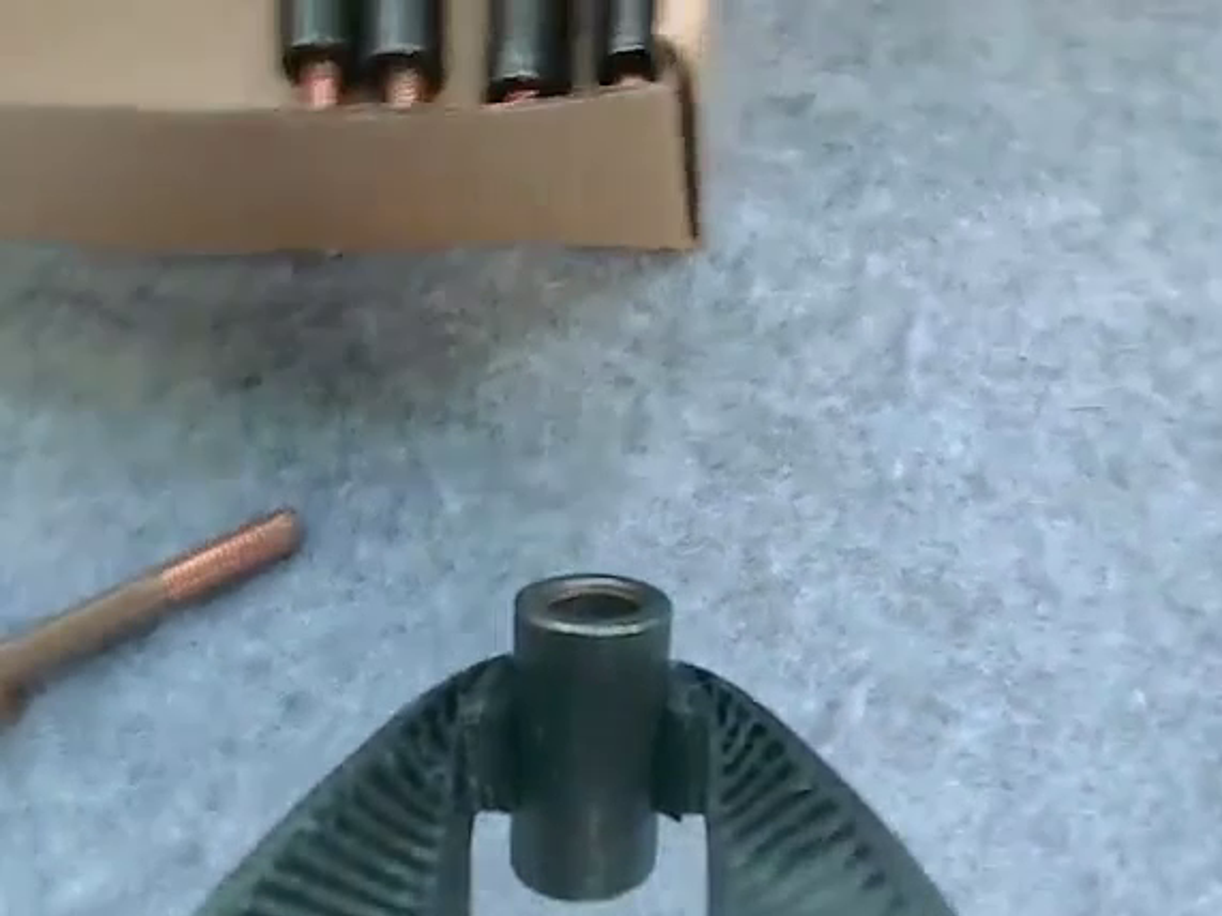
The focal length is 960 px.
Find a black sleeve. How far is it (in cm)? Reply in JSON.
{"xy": [591, 640], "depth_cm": 11.2}
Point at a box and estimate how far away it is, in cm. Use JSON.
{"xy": [345, 185], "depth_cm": 17.8}
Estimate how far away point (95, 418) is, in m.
0.216
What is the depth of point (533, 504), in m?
0.203
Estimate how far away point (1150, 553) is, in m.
0.186
